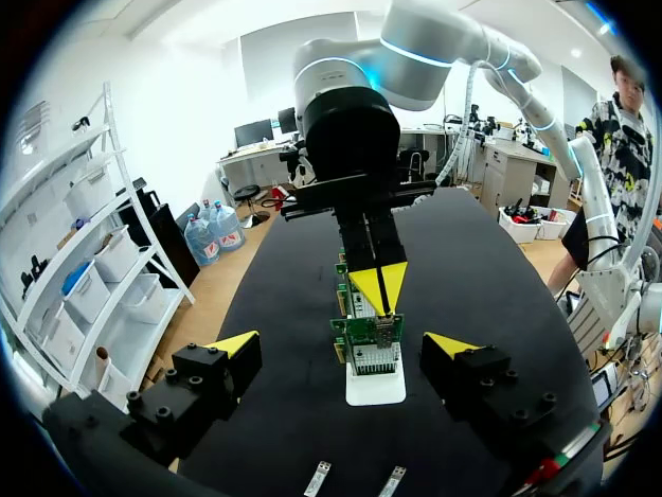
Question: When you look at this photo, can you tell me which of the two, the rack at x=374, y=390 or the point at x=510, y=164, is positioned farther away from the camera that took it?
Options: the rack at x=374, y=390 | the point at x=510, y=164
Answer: the point at x=510, y=164

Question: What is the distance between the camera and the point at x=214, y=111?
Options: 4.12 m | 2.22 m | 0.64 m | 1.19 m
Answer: 2.22 m

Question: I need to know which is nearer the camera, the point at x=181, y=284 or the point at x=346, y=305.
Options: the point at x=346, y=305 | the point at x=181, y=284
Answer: the point at x=346, y=305

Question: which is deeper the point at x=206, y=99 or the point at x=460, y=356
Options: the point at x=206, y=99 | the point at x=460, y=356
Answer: the point at x=206, y=99

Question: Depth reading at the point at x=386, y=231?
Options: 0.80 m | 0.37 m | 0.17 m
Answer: 0.17 m

